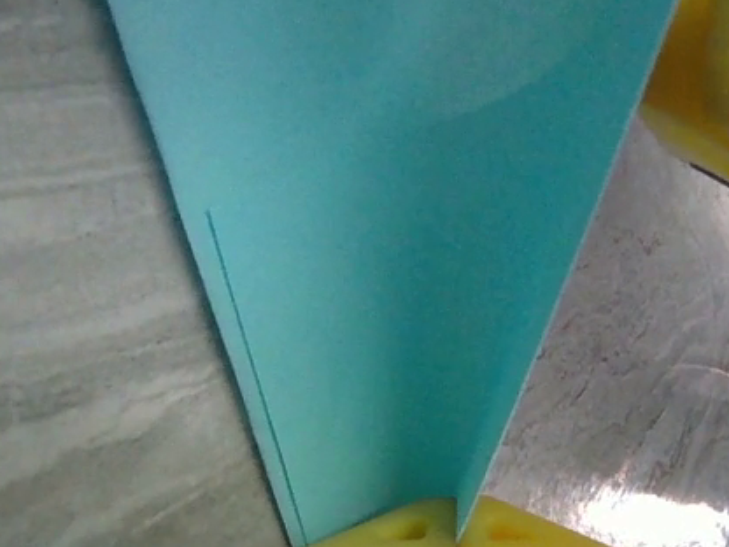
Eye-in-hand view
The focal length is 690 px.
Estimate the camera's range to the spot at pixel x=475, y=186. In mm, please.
That's 82 mm.
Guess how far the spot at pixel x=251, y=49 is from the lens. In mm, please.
Close to 70 mm.
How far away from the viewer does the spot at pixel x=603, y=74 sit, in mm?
Close to 71 mm.
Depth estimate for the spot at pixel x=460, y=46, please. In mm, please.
The depth is 78 mm.
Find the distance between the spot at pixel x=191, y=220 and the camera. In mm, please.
The spot at pixel x=191, y=220 sits about 70 mm away.
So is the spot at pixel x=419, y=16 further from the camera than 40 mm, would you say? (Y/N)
Y
